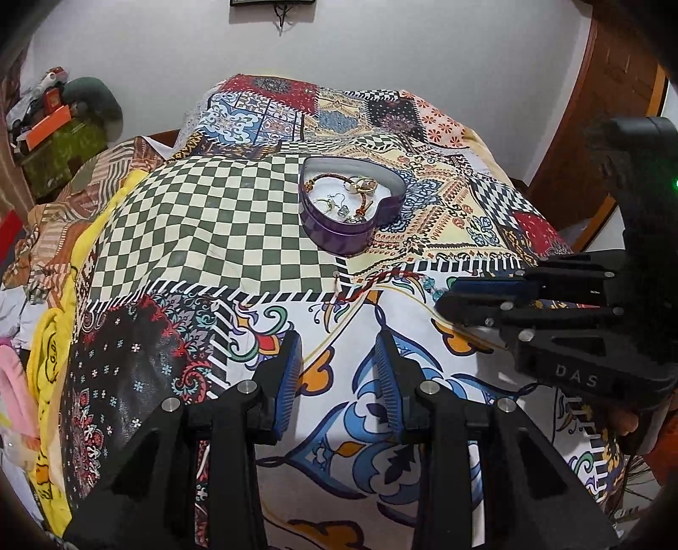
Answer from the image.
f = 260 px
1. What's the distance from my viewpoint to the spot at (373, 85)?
Approximately 1.146 metres
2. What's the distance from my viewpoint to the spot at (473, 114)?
Approximately 1.302 metres
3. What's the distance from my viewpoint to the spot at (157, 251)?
Approximately 0.173 metres
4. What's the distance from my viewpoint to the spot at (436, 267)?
Approximately 0.175 metres
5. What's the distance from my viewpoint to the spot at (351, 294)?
Approximately 0.179 metres
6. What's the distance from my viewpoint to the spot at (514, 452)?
Approximately 0.044 metres
